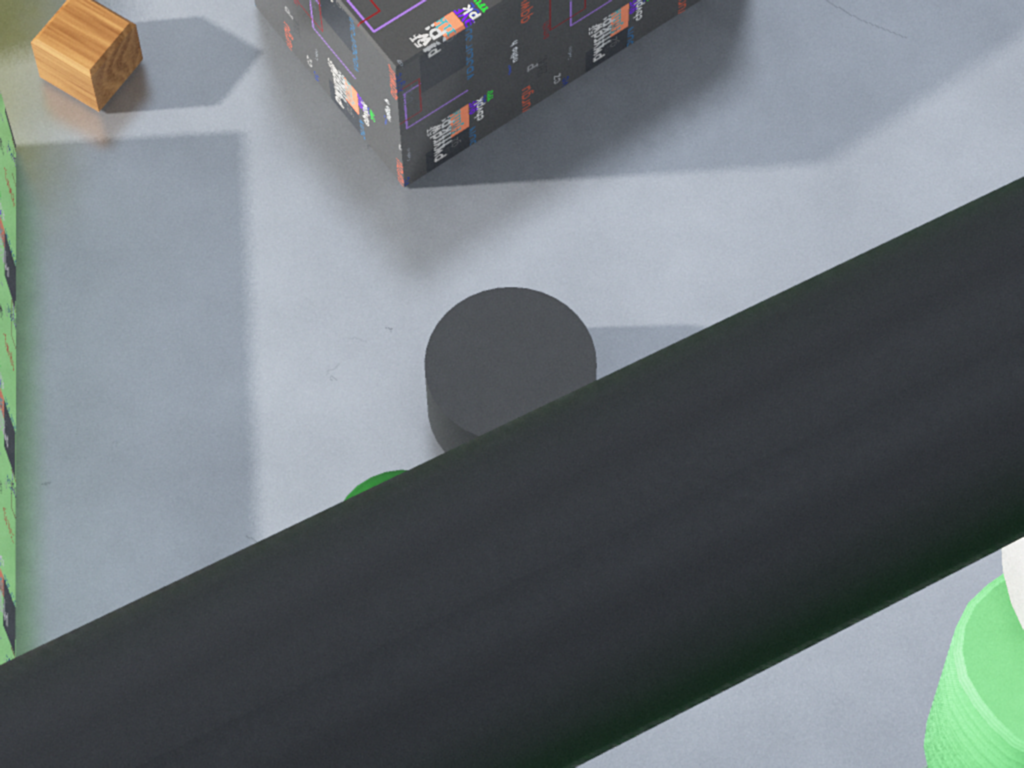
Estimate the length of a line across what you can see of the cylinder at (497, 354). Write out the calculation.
True size ≈ 4.7 cm
Endpoints: (426, 389), (578, 316)
Size in pixels = √((578 - 426)² + (389 - 316)²) = 169 px
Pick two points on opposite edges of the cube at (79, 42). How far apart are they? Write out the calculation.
True size ≈ 2.8 cm
Endpoints: (51, 19), (124, 81)
Size in pixels = √((124 - 51)² + (81 - 19)²) = 96 px
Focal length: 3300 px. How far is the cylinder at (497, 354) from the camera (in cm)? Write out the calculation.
Distance = focal length · true size / size in pixels = 3300 · 4.7 / 169 = 91.8 cm
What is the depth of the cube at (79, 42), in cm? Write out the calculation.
Distance = focal length · true size / size in pixels = 3300 · 2.8 / 96 = 96.2 cm
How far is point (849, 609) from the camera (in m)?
0.424
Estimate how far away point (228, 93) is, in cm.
97.0
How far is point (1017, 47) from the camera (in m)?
0.975
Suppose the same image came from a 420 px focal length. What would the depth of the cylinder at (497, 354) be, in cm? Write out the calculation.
Distance = focal length · true size / size in pixels = 420 · 4.7 / 169 = 11.7 cm
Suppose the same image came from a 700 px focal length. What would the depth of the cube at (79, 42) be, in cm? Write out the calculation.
Distance = focal length · true size / size in pixels = 700 · 2.8 / 96 = 20.4 cm
